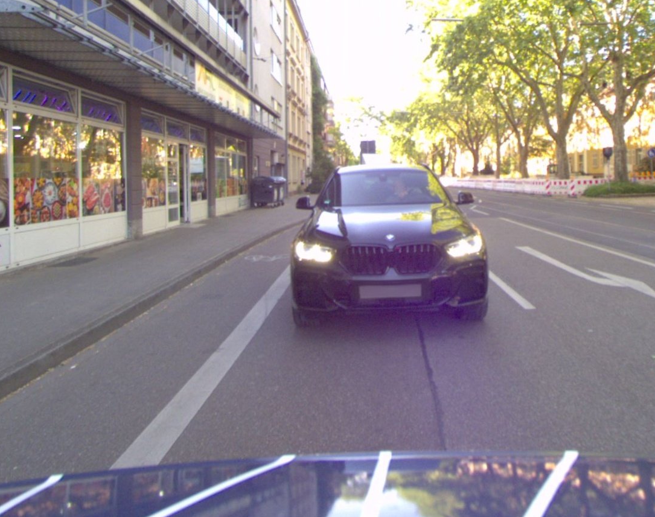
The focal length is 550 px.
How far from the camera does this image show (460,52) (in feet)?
113

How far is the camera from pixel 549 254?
10.6 m

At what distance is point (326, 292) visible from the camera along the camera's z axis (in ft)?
16.3

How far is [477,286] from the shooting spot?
5.25 meters

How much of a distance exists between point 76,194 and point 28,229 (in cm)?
146

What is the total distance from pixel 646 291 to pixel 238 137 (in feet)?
58.2

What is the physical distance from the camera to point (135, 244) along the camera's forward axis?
1265cm

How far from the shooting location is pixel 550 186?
1418 inches

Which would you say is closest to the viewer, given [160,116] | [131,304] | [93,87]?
[131,304]

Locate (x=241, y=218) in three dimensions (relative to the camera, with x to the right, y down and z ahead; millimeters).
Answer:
(-2858, -1501, 19843)

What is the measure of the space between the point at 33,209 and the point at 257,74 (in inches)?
737

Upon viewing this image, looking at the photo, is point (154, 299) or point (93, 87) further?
point (93, 87)

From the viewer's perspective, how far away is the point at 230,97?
15.5 metres

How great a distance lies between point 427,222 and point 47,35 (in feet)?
15.9

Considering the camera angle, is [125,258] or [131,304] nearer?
[131,304]

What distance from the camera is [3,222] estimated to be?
27.3 ft

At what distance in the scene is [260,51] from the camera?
26328mm

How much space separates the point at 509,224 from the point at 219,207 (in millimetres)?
10087

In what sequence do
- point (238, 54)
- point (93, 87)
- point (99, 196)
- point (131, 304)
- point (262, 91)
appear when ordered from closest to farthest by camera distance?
point (131, 304) < point (93, 87) < point (99, 196) < point (238, 54) < point (262, 91)

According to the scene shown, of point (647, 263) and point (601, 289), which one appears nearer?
point (601, 289)

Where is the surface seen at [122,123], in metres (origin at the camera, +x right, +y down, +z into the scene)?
(-4.28, -2.94, 12.02)

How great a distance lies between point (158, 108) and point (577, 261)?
10.1 meters

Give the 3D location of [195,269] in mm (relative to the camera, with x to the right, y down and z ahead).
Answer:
(-2156, 127, 9836)
